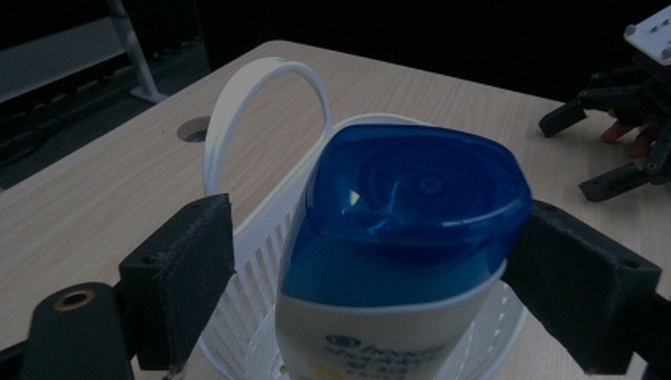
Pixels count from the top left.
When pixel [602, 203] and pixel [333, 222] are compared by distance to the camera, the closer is pixel [333, 222].
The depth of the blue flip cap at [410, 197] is seven centimetres.
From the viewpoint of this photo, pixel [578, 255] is seven centimetres away.
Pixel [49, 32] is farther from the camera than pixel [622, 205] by one hundred two centimetres.
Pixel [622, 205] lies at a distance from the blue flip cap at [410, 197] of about thirty-two centimetres.
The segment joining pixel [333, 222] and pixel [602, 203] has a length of thirty-two centimetres.
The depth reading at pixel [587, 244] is seven centimetres.
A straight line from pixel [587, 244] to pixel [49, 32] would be one hundred eighty-one centimetres long.
